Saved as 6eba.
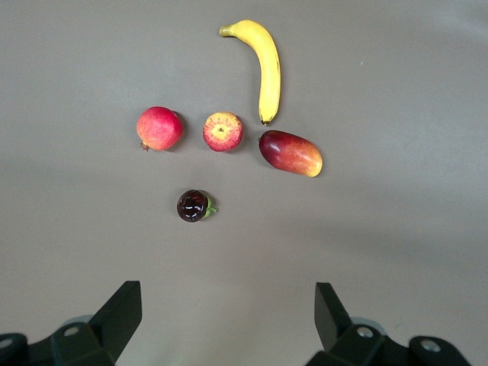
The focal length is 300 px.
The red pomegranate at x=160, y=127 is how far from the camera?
20.3in
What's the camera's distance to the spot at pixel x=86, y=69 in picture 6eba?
22.6in
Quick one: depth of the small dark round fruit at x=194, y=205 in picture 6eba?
21.8in
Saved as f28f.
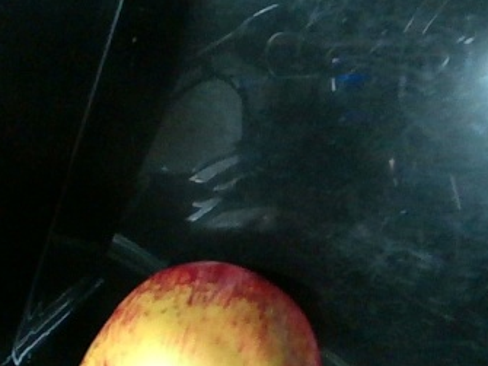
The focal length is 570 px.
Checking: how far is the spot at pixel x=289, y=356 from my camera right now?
5.8in
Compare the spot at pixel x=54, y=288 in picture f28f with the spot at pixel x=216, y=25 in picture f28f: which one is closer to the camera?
The spot at pixel x=216, y=25 in picture f28f
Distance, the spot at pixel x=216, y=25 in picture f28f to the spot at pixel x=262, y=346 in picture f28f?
3.9in
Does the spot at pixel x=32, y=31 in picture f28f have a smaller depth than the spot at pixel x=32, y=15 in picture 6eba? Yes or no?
Yes
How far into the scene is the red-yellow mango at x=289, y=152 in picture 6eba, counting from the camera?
20.3in
